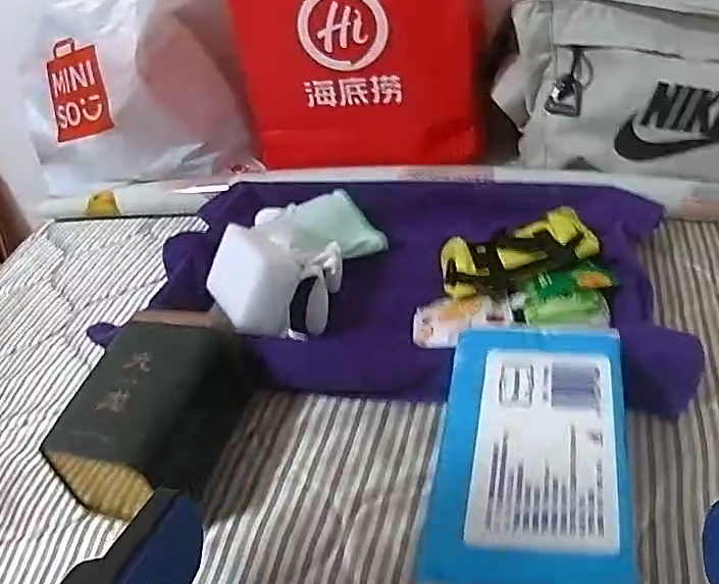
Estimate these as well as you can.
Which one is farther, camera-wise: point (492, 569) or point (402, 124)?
My answer is point (402, 124).

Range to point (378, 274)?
Somewhere near 486 millimetres.

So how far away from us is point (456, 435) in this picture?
The depth is 282 millimetres.

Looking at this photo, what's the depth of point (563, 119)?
About 516 millimetres.

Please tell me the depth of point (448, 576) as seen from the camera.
About 227 millimetres.

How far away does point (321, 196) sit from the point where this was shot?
Depth: 557 millimetres.

